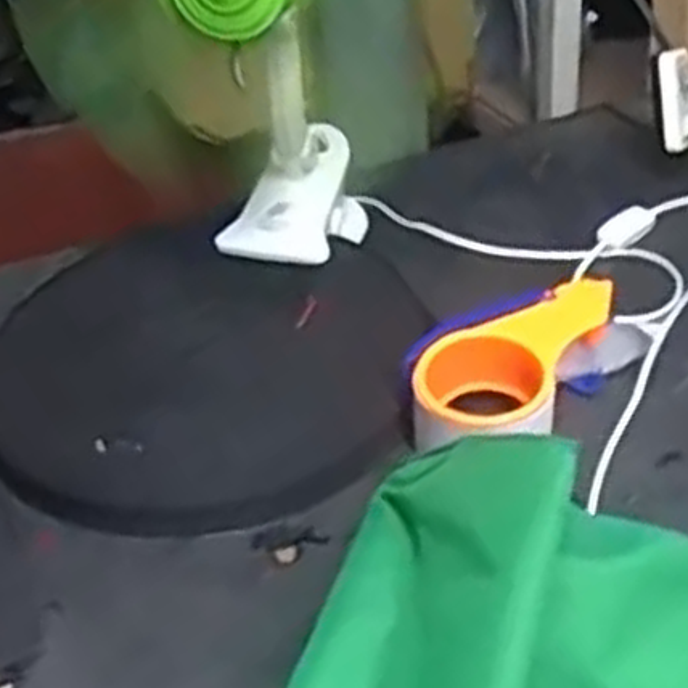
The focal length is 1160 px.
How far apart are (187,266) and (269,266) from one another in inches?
2.23

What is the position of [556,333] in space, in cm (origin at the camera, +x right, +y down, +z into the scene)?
(12.9, -0.6, 69.9)

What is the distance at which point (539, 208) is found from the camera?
922 millimetres

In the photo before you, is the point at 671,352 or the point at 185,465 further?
the point at 671,352

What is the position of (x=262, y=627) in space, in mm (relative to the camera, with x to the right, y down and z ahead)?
(-40, 142, 604)

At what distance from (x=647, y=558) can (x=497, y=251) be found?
0.400 metres

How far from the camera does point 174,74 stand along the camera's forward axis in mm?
1420

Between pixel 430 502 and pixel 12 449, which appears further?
pixel 12 449

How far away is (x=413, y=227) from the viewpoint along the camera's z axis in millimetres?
893

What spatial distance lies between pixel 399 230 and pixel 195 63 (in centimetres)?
60.3

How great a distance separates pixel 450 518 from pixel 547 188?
0.514 metres

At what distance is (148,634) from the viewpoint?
2.002ft

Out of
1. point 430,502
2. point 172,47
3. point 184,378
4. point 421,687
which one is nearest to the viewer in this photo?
point 421,687

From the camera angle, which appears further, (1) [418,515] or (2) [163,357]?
(2) [163,357]

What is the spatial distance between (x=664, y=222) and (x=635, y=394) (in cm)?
21.4

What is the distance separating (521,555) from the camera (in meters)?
0.455

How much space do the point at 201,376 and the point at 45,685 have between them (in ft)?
0.714

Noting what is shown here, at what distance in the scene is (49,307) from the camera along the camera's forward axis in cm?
79.1

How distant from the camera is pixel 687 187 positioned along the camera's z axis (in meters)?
0.918

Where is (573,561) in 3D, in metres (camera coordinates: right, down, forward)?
(0.095, 0.090, 0.486)

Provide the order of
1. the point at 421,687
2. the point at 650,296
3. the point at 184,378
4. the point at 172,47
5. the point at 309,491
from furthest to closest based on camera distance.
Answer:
the point at 172,47 > the point at 650,296 > the point at 184,378 > the point at 309,491 > the point at 421,687

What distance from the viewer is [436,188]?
3.026 feet

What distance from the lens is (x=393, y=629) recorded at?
486mm
